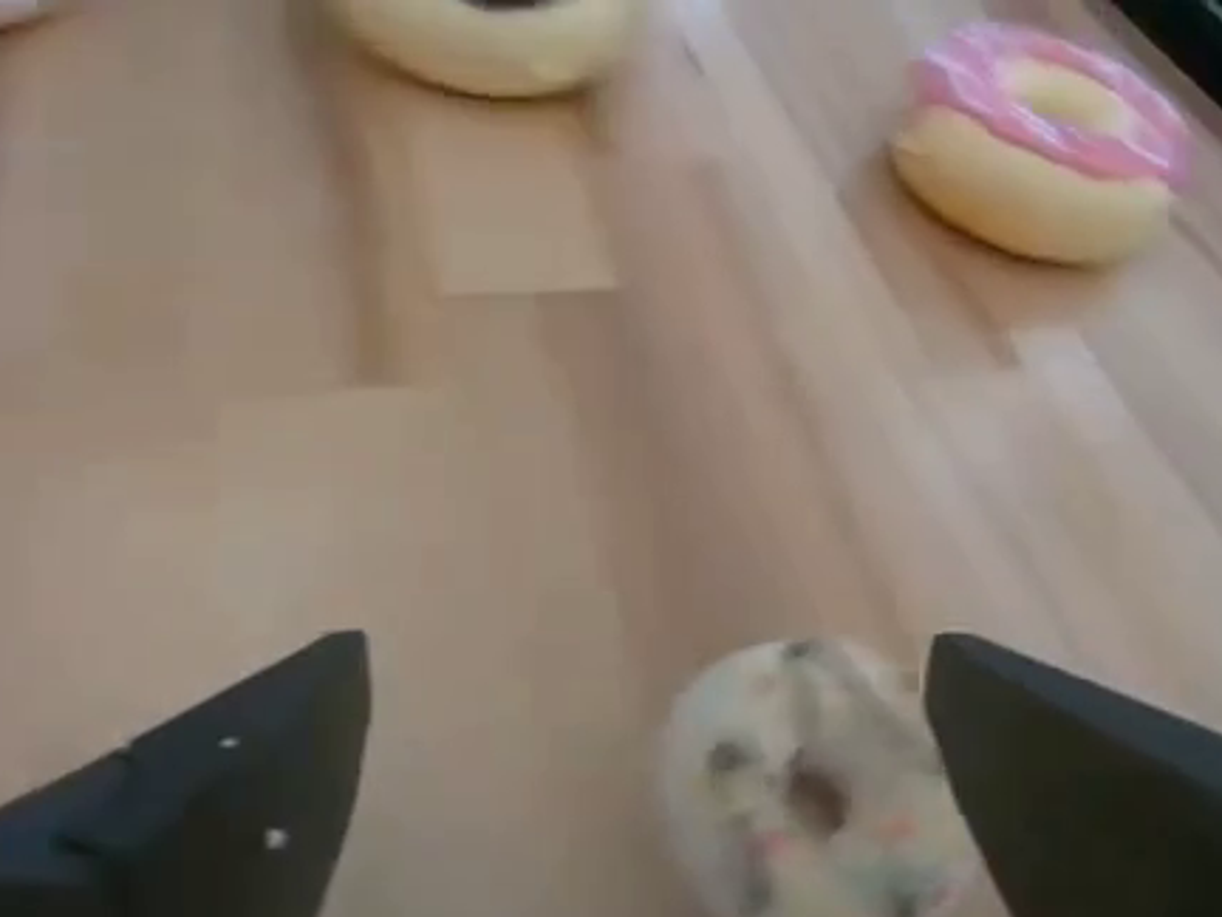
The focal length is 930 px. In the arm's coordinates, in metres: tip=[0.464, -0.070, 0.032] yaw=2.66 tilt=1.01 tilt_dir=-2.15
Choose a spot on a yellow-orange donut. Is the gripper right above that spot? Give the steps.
Yellow-orange donut: at (1042, 142)
Spot straight below the gripper: (597, 802)
Error right in the picture ~ 0.110 m
Error up in the picture ~ 0.165 m
Picture right, in the arm's axes = (cos(yaw), sin(yaw)) = (cos(2.66), sin(2.66)) = (-0.886, 0.463)
Picture up, in the arm's axes = (-sin(yaw), cos(yaw)) = (-0.463, -0.886)
Move = error right * picture right + error up * picture up = 0.110 * (-0.886, 0.463) + 0.165 * (-0.463, -0.886) = (-0.174, -0.095) m
Target = tip + move = (0.464, -0.070) + (-0.174, -0.095) = (0.290, -0.165) m
Length of the move = sqrt((-0.174)**2 + (-0.095)**2) = 0.198 m
Lined up (within 0.02 m)? 0.198 >= 0.02, so no
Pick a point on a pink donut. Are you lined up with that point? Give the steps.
Pink donut: at (960, 80)
Spot straight below the gripper: (597, 802)
Error right in the picture ~ 0.094 m
Error up in the picture ~ 0.189 m
Picture right, in the arm's axes = (cos(yaw), sin(yaw)) = (cos(2.66), sin(2.66)) = (-0.886, 0.463)
Picture up, in the arm's axes = (-sin(yaw), cos(yaw)) = (-0.463, -0.886)
Move = error right * picture right + error up * picture up = 0.094 * (-0.886, 0.463) + 0.189 * (-0.463, -0.886) = (-0.171, -0.124) m
Target = tip + move = (0.464, -0.070) + (-0.171, -0.124) = (0.293, -0.194) m
Length of the move = sqrt((-0.171)**2 + (-0.124)**2) = 0.211 m
Lined up (within 0.02 m)? 0.211 >= 0.02, so no
